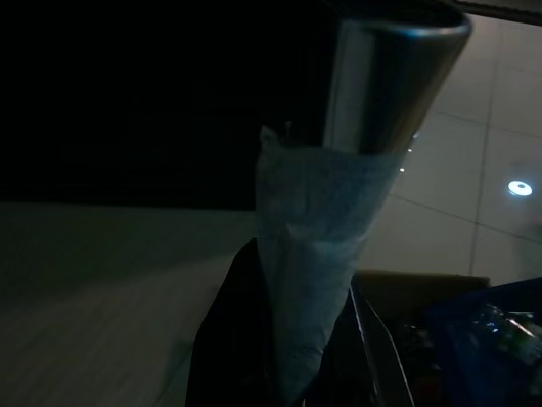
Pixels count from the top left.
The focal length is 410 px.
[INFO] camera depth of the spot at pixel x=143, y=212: 89.0 cm.
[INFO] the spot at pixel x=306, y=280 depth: 6.0 cm.
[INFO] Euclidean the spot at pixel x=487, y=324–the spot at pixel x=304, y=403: 57.0 cm.
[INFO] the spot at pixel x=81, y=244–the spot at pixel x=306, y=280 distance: 86.7 cm.
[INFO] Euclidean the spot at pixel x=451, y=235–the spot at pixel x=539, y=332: 40.5 cm.
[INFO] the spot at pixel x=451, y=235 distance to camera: 92.5 cm.
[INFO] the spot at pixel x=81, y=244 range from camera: 82.9 cm.
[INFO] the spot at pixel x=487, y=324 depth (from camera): 55.0 cm.
